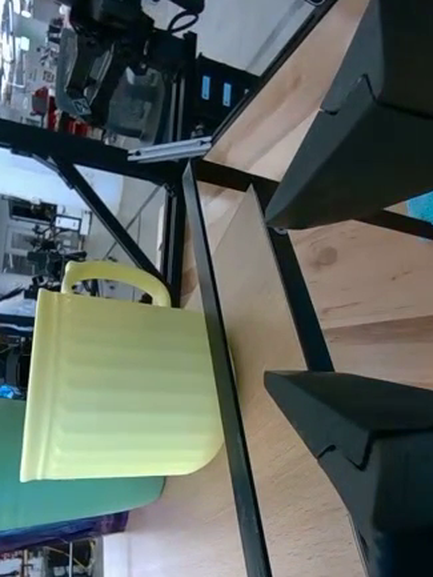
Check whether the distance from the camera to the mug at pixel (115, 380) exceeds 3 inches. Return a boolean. True
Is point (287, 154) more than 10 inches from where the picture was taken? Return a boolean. True
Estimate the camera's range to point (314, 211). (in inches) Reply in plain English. The depth is 3.8 inches.
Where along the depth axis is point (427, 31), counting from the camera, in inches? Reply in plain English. I'd say 2.0 inches.
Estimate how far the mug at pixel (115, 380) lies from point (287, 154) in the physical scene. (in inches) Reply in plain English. Approximately 15.6 inches.
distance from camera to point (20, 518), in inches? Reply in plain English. Approximately 9.2 inches.
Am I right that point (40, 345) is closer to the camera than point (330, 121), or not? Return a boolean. False
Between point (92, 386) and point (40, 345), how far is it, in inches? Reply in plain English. My estimate is 0.9 inches.
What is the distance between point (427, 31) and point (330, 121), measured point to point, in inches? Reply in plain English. Roughly 0.9 inches in a straight line.
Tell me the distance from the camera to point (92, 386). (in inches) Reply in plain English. I'd estimate 6.2 inches.
